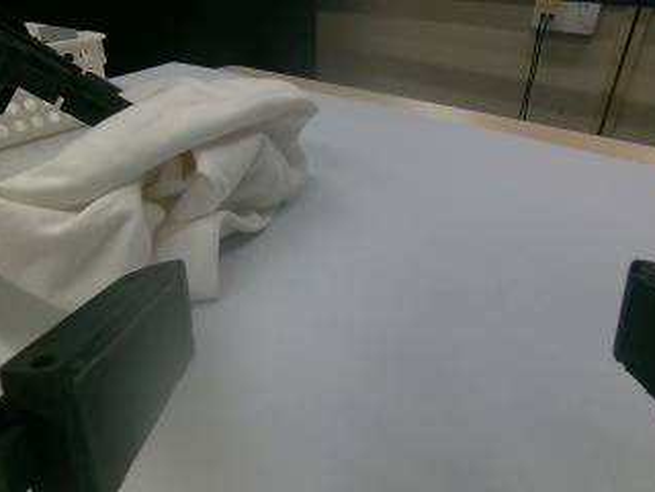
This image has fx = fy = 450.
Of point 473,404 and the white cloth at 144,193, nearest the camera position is point 473,404.
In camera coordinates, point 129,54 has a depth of 91.0 centimetres.
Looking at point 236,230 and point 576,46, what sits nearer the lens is point 236,230.
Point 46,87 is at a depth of 25.2 centimetres.
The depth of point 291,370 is 19.0 centimetres.
